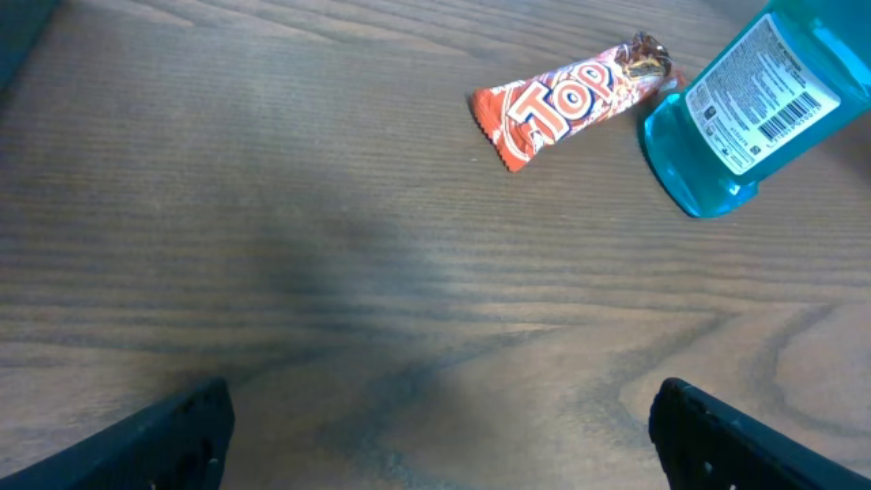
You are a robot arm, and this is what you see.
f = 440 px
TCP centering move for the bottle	right by 16cm, up by 5cm
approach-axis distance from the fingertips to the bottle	15cm
